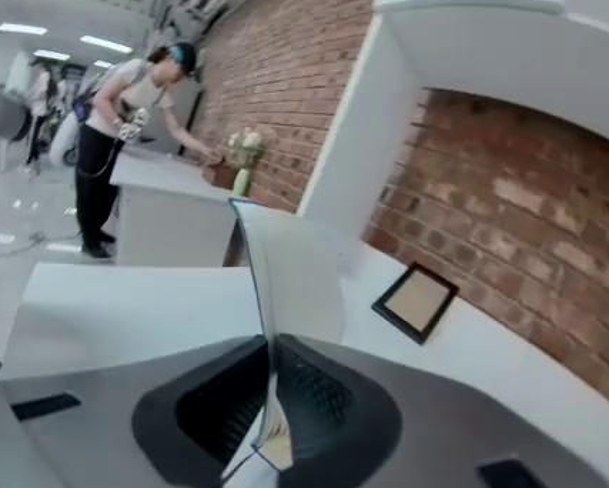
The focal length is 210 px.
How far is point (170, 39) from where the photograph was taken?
1956mm

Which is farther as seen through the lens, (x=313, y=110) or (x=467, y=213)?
(x=313, y=110)

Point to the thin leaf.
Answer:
(290, 271)

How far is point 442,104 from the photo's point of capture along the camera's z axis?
454 mm

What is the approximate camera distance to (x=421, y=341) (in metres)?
0.325

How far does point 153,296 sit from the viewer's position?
0.199 m

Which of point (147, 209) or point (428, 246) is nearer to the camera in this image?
point (428, 246)

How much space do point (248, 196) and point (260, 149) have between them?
0.236 meters

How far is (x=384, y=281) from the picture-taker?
0.485m

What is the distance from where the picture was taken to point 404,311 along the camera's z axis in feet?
1.211

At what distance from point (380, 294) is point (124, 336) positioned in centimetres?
44.9

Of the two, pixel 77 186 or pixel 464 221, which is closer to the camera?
pixel 464 221

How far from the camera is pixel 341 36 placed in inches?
25.77

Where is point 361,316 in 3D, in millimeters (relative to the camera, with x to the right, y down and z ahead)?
(97, 121, 357)

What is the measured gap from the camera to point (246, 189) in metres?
0.996

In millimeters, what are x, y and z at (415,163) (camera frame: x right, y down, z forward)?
(291, -202, 513)

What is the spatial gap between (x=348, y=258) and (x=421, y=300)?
20.1 centimetres

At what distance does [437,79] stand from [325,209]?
0.403 meters
